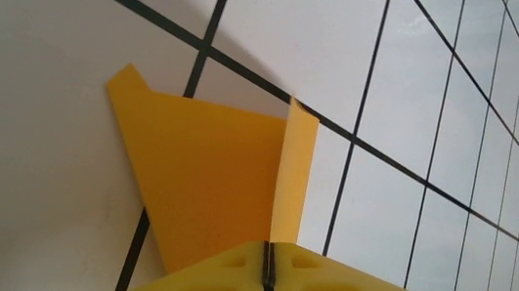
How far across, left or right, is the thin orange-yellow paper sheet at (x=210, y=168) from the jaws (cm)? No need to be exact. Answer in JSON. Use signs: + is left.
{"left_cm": 2}

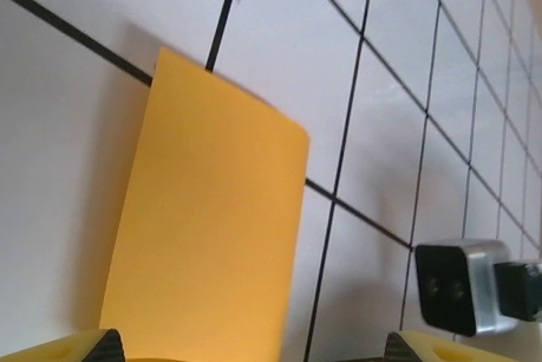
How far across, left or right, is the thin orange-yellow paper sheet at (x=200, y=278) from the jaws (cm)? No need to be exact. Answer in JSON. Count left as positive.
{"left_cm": 2}

